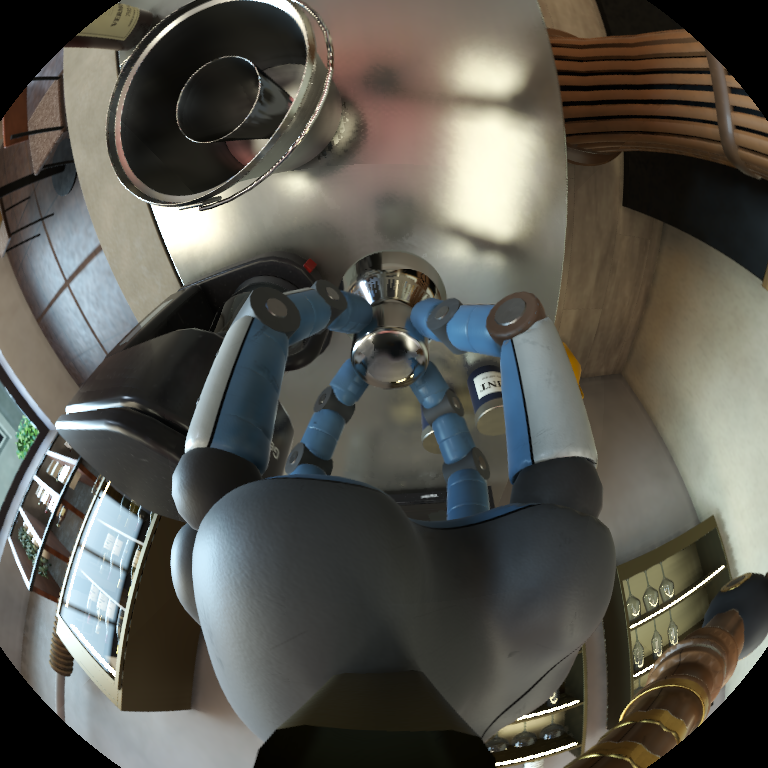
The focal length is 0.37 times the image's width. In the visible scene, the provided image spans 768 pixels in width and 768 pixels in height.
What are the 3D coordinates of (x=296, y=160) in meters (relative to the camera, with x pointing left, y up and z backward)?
(0.090, 0.230, -0.214)

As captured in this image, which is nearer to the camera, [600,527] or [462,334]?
[600,527]

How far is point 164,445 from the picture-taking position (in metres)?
0.13

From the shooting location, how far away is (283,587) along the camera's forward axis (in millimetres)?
24

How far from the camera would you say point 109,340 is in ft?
5.07

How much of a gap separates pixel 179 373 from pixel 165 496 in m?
0.12

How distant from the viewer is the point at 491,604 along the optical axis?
3.5 cm

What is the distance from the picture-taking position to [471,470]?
0.14m

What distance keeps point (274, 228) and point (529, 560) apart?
1.354 ft

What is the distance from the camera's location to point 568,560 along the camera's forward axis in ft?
0.11

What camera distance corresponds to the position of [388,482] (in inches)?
30.34

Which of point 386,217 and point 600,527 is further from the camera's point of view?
point 386,217

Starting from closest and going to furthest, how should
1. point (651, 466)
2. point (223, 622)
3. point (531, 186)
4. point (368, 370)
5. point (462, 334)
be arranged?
point (223, 622)
point (462, 334)
point (368, 370)
point (531, 186)
point (651, 466)

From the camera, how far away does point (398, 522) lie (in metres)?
0.03

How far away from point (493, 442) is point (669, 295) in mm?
1577

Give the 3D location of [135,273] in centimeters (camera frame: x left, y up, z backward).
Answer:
(46.0, 20.5, -34.5)

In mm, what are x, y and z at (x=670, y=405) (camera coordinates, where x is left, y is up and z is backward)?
(-1737, -130, -1059)

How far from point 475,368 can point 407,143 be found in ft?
1.22

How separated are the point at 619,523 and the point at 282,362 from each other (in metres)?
1.61

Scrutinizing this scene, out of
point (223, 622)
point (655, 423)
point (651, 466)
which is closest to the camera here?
point (223, 622)

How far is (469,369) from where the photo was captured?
0.48 metres

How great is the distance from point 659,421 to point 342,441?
6.350 feet

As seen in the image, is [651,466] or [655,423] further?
[655,423]
